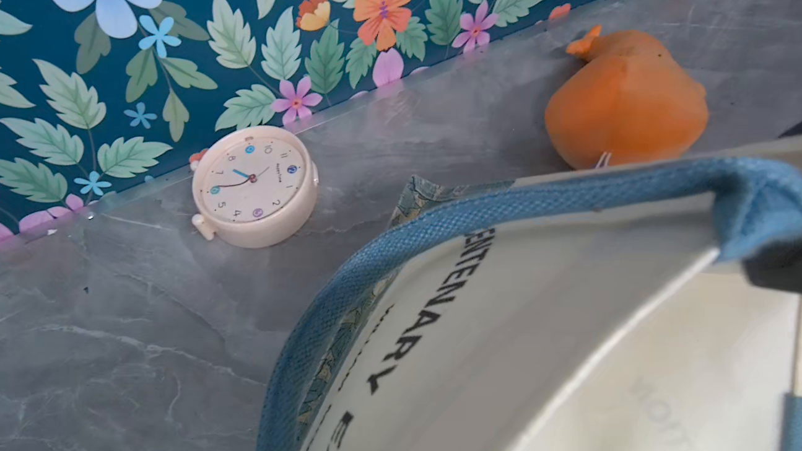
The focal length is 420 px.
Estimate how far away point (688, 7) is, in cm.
52.8
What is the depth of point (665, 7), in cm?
53.3
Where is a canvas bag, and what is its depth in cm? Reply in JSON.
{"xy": [587, 350], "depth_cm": 7.0}
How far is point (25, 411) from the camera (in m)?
0.384
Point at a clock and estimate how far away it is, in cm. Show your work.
Position in the image: (257, 172)
Opposite edges: (192, 187), (317, 187)
Span in pixels = 317 - 192 = 125 px
Physical span ≈ 13.0 cm
Distance = focal length × physical span / span in pixels = 420 × 13.0 / 125 = 43.7 cm
